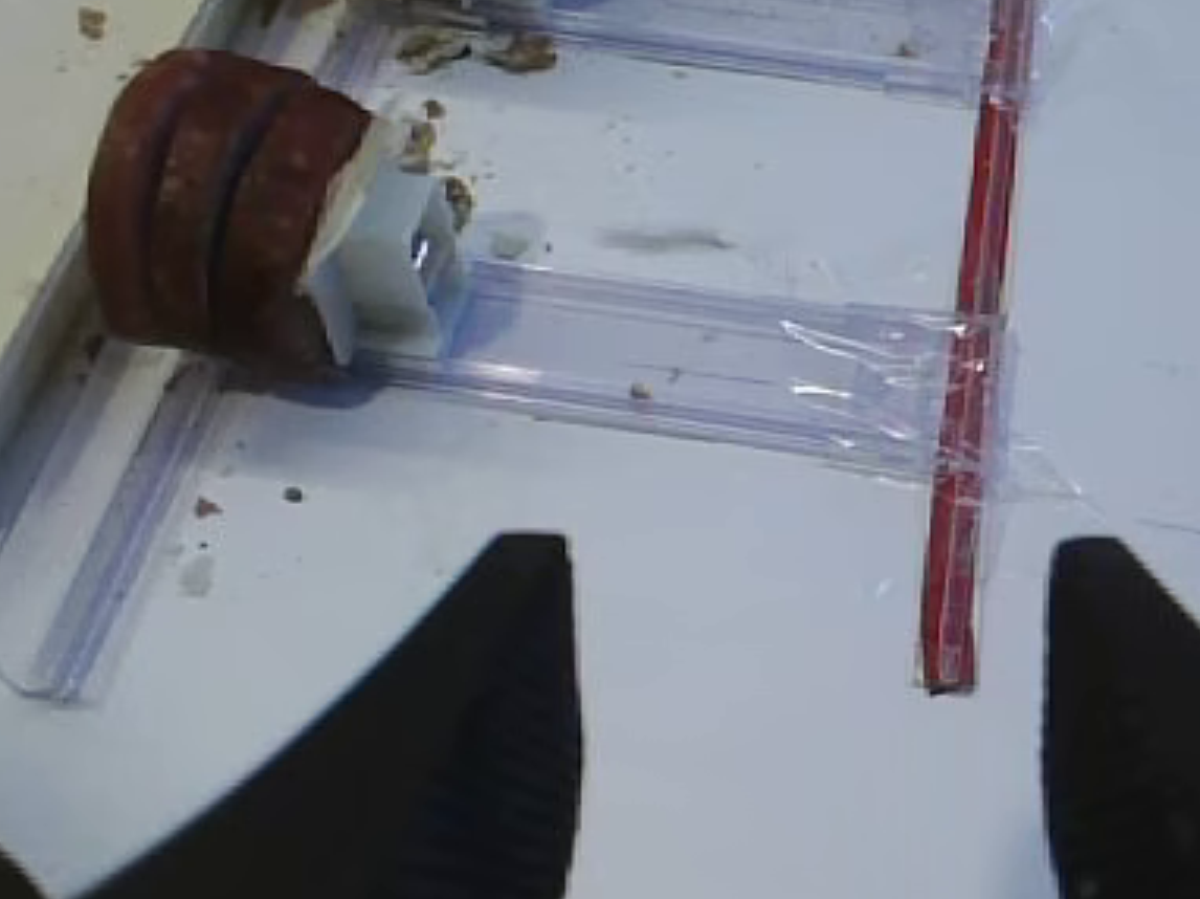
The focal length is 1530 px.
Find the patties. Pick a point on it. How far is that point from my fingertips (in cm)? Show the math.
Where the fingertips would meet: at (807, 543), depth ≈ 12.2 cm
Patties: at (221, 209), depth ≈ 29.3 cm
Ahead = object depth − fingertip depth = 29.3 − 12.2 = 17.1 cm
Right of the fingertips ≈ -11.2 cm
Down from the fingertips ≈ -2.9 cm
Distance = √(ahead² + right² + down²) = √(17.1² + (-11.2)² + (-2.9)²) = 20.6 cm
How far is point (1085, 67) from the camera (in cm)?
40.2
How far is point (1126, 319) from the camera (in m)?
0.354
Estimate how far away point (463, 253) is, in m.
0.355
